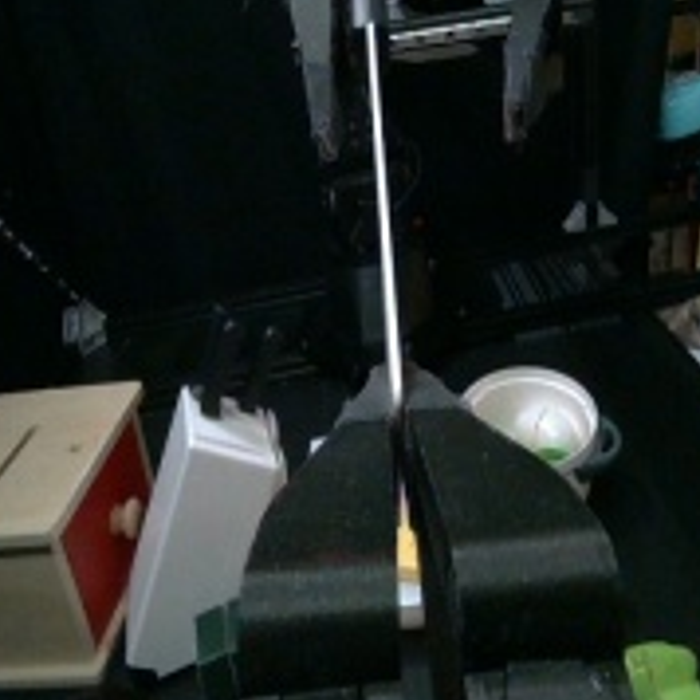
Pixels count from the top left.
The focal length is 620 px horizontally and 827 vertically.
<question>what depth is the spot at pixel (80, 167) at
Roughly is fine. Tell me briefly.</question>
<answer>The camera is 819 mm from the spot at pixel (80, 167).</answer>
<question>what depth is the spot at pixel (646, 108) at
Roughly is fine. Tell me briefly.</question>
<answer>The camera is 816 mm from the spot at pixel (646, 108).</answer>
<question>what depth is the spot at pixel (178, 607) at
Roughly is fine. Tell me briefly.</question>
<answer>The camera is 430 mm from the spot at pixel (178, 607).</answer>
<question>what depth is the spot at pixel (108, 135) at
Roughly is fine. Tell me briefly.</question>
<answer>The camera is 808 mm from the spot at pixel (108, 135).</answer>
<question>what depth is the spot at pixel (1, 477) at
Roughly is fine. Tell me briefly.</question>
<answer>The camera is 452 mm from the spot at pixel (1, 477).</answer>
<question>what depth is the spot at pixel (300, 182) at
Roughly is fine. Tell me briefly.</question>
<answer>The camera is 844 mm from the spot at pixel (300, 182).</answer>
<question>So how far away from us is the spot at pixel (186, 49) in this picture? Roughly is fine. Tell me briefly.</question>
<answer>The camera is 778 mm from the spot at pixel (186, 49).</answer>
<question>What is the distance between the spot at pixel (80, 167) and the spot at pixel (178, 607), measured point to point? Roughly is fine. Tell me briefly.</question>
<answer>Roughly 553 mm.</answer>
